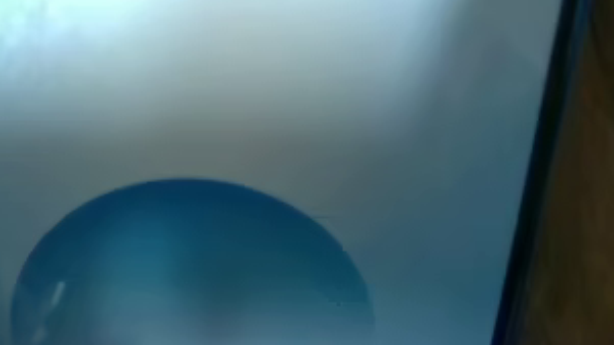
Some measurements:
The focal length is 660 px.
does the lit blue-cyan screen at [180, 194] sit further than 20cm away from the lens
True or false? False.
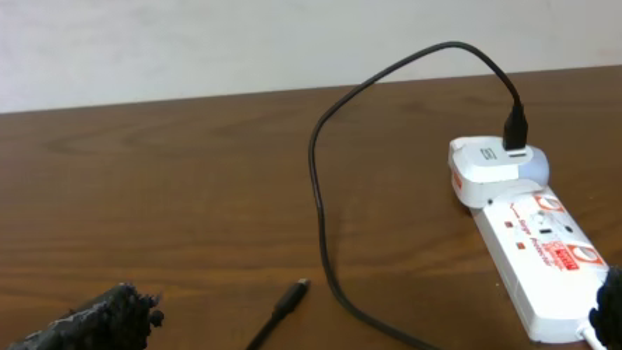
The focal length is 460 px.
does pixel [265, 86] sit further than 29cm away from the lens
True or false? True.
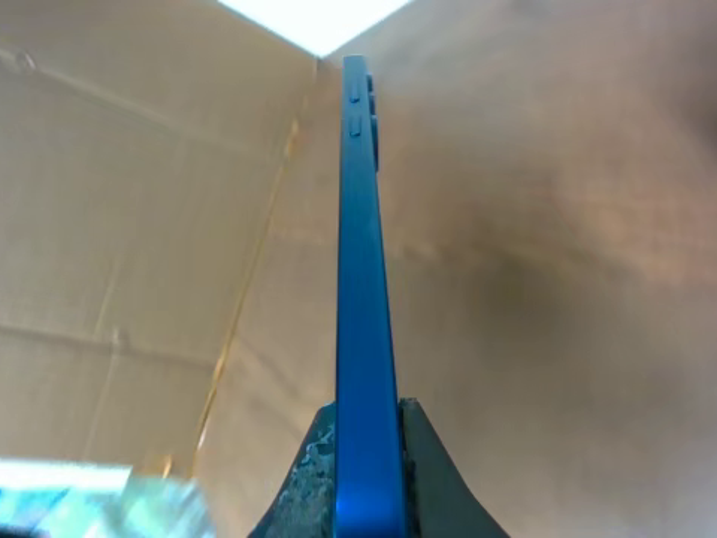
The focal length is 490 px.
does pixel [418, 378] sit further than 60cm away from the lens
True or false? False.
